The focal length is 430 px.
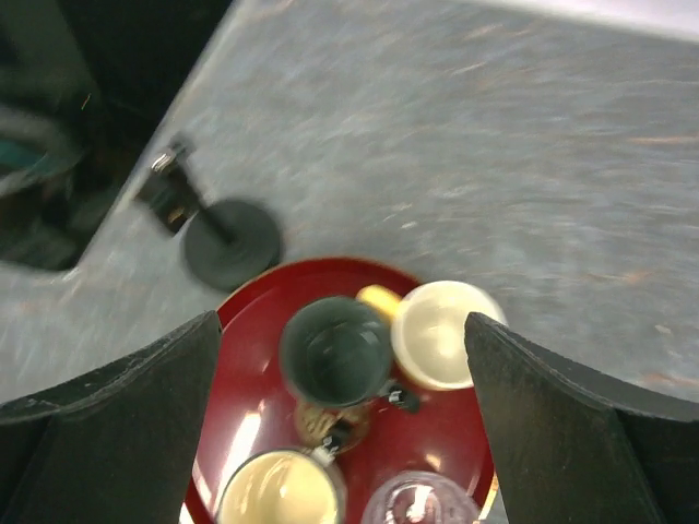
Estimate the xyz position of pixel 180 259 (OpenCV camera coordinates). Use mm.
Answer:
(-186, -4, 474)

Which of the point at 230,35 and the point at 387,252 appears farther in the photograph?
the point at 230,35

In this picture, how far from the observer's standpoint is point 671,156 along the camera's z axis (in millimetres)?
469

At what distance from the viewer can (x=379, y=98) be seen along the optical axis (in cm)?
52.8

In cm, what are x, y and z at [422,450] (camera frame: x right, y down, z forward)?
(6.7, 16.7, 38.0)

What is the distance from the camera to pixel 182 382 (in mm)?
115

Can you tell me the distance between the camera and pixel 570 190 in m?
0.46

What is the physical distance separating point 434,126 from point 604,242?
22.7 centimetres

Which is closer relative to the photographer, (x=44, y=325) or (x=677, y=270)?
(x=677, y=270)

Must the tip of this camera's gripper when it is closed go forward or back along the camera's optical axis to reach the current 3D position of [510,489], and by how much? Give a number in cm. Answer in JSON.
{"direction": "back", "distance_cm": 4.0}

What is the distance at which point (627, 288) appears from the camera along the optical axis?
0.42 meters

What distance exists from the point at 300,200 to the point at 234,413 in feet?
0.78

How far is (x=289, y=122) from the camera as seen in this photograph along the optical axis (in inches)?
20.73

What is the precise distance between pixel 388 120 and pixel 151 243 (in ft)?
1.03

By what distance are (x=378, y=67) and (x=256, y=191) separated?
22.8cm

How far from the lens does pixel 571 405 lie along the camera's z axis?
79 mm

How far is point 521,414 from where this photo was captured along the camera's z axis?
0.331ft

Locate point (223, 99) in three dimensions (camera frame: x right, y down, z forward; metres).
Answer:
(-0.160, -0.210, 0.548)

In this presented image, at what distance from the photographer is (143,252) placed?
1.580 feet

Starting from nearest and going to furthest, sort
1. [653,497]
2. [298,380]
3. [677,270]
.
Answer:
[653,497]
[298,380]
[677,270]

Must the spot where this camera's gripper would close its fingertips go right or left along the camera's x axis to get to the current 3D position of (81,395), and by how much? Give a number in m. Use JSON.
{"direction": "left", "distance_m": 0.049}

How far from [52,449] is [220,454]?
36.9 cm

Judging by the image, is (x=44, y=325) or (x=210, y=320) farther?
(x=44, y=325)

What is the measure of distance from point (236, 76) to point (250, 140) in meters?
0.10

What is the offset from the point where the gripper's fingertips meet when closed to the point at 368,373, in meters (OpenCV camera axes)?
(0.019, 0.070, 0.201)

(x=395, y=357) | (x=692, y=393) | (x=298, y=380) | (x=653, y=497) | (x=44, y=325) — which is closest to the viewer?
(x=653, y=497)

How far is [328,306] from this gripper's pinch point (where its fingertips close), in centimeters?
20.4
